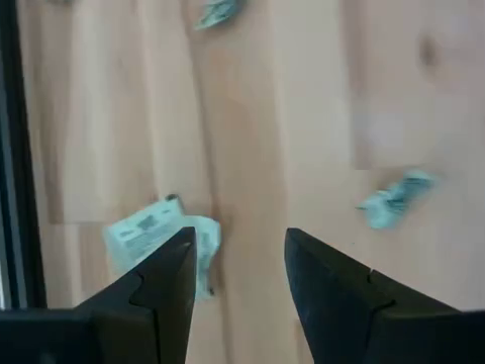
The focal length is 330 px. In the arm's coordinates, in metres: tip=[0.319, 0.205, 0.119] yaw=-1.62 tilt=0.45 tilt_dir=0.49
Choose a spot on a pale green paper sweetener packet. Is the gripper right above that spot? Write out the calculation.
Pale green paper sweetener packet: pixel (151, 232)
Going straight down, the gripper lands at: (268, 219)
Gap right in the image ≈ -0.082 m
Gap up in the image ≈ -0.009 m
Image right, in the arm's axes = (cos(yaw), sin(yaw)) = (cos(-1.62), sin(-1.62)) = (-0.049, -0.999)
Image up, in the arm's axes = (-sin(yaw), cos(yaw)) = (0.999, -0.049)
Move = gap right × image right + gap up × image up = -0.082 × (-0.049, -0.999) + (-0.009) × (0.999, -0.049) = (-0.005, 0.082) m
Goal = tip + move = (0.319, 0.205) + (-0.005, 0.082) = (0.314, 0.287) m
Length of the move = √((-0.005)² + 0.082²) = 0.082 m
Lined up (within 0.02 m)? 0.082 ≥ 0.02, so no
